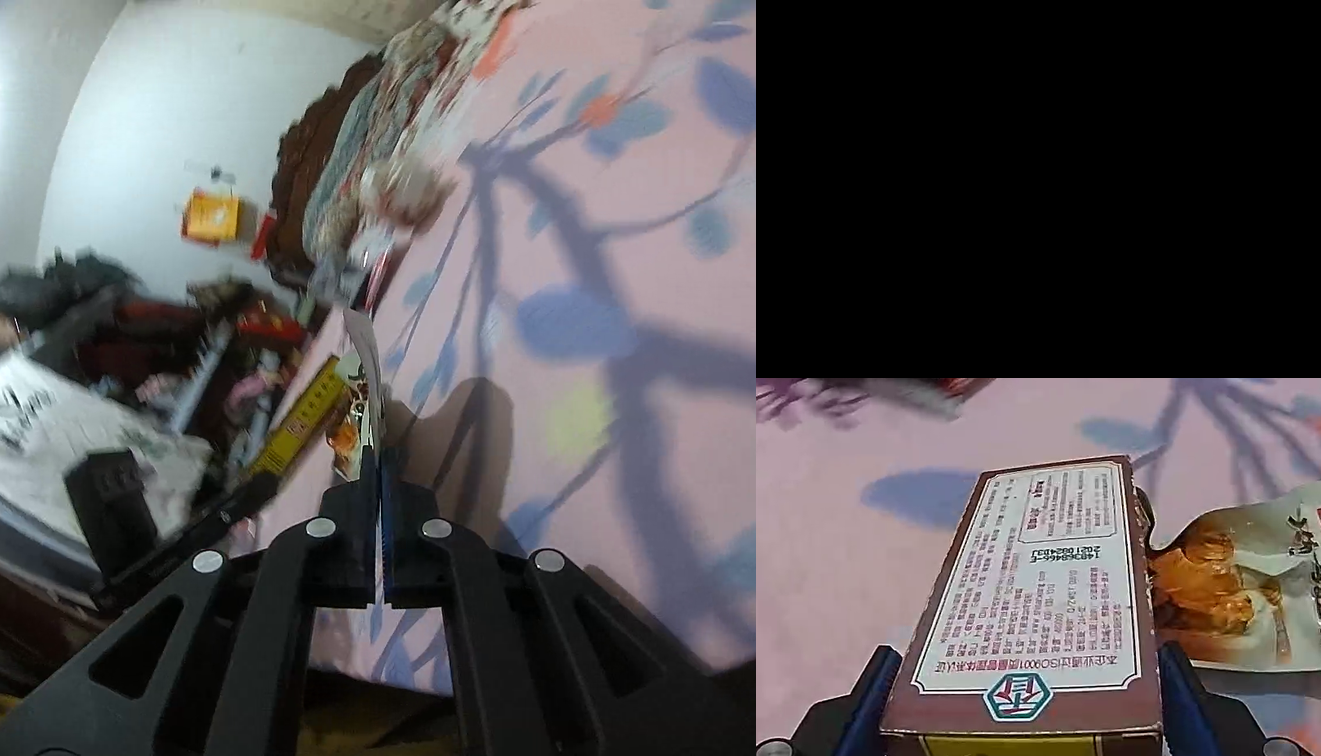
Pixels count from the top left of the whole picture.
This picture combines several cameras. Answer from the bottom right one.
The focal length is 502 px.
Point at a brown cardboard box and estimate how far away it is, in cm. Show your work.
Location: (1044, 591)
Opposite edges: (915, 634), (1153, 621)
Span in the image = √((1153 - 915)² + (634 - 621)²) = 238 px
Real span ≈ 5.1 cm
Depth = focal length × real span / span in the image = 502 × 5.1 / 238 = 10.8 cm
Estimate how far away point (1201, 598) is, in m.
0.174
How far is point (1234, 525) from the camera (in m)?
0.177
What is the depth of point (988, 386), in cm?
27.0
